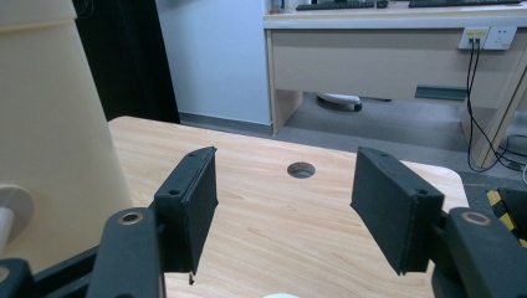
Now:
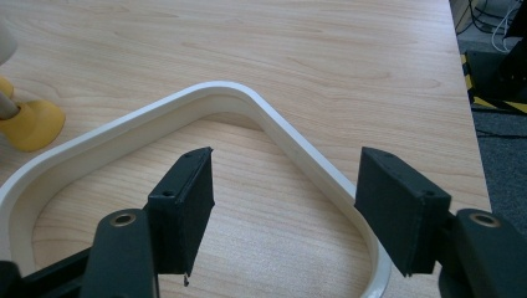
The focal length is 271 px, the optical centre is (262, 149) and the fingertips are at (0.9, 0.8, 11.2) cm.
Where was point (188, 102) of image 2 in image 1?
out of view
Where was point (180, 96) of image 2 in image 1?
out of view
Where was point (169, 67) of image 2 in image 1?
[238, 254]
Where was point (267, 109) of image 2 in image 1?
out of view
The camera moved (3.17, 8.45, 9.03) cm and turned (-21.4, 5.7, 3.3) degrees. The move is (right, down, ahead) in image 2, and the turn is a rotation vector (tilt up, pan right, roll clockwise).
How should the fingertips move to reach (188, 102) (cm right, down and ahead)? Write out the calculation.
Match in image 1: out of view, so can't triangulate
Depth ≈ 19.9 cm
Right of the camera = (x - centre x) × depth / focal length = (188 - 262) × 19.9 / 271 = -5.4 cm
Down from the camera = (y - centre y) × depth / focal length = (102 - 149) × 19.9 / 271 = -3.5 cm
From the fingertips = (right, down, depth) - fingertips = (-5.4, -3.5, 19.9) - (0.9, 0.8, 11.2) = (-6.3, -4.3, 8.7) cm
Between the fingers? no
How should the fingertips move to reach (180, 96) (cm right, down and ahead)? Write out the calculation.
Match in image 1: out of view, so can't triangulate
Depth ≈ 19.2 cm
Right of the camera = (x - centre x) × depth / focal length = (180 - 262) × 19.2 / 271 = -5.8 cm
Down from the camera = (y - centre y) × depth / focal length = (96 - 149) × 19.2 / 271 = -3.8 cm
From the fingertips = (right, down, depth) - fingertips = (-5.8, -3.8, 19.2) - (0.9, 0.8, 11.2) = (-6.7, -4.6, 8.0) cm
Between the fingers? no
